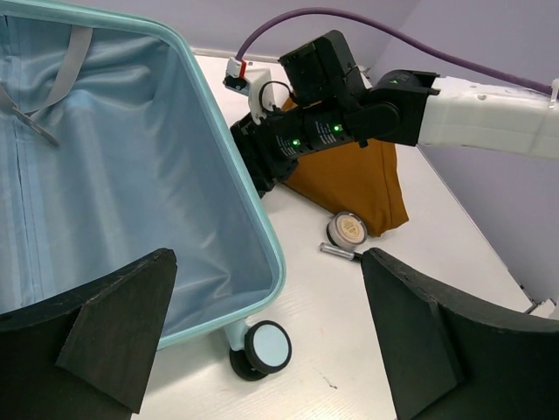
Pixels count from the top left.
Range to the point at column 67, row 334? 7.6 cm
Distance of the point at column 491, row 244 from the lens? 79.9 cm
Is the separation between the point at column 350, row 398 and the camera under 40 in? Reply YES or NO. YES
